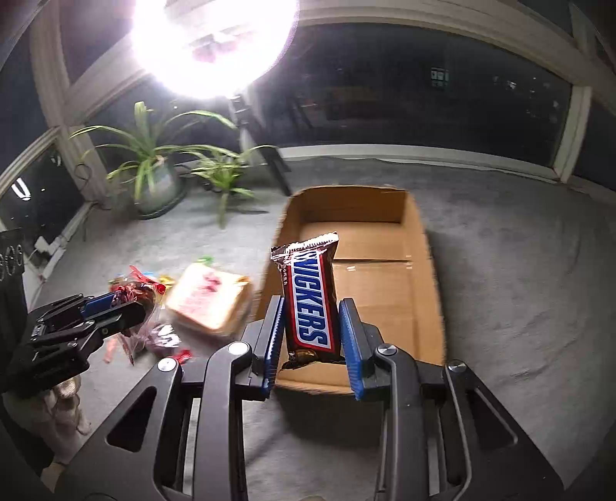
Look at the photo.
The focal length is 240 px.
Is the point at 357,236 nearer than 58 centimetres to the camera or not?
Answer:
yep
Is it the case that the point at 447,333 lies farther from the camera than the point at 469,102?
Answer:
nope
The point at 365,375 closer than the point at 368,256?
Answer:
yep
Report the depth value at the point at 225,335. I need it in cm. Roughly is fine. Number only.
Answer:
25
Q: distance between the point at 368,256 and the point at 447,333, in cm? Roughly is fine. Number only.
Answer:
15
From this vantage point, how far off is the point at 486,105, in cm? Roughly is fine. Number only.
Answer:
36
